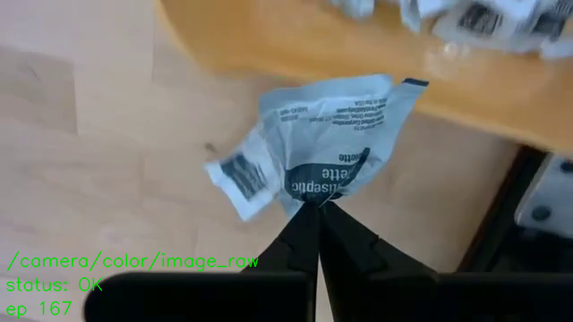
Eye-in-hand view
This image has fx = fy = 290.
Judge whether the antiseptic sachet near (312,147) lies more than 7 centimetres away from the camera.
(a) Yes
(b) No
(a) Yes
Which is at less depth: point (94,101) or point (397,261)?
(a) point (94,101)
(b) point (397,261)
(b) point (397,261)
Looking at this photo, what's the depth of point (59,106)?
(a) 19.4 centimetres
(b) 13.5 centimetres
(a) 19.4 centimetres
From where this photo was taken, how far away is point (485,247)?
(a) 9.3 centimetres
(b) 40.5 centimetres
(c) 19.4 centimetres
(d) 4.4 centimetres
(c) 19.4 centimetres
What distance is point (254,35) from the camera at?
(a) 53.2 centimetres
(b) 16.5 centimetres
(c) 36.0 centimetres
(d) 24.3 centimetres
(b) 16.5 centimetres
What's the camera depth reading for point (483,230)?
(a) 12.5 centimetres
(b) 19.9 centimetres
(b) 19.9 centimetres
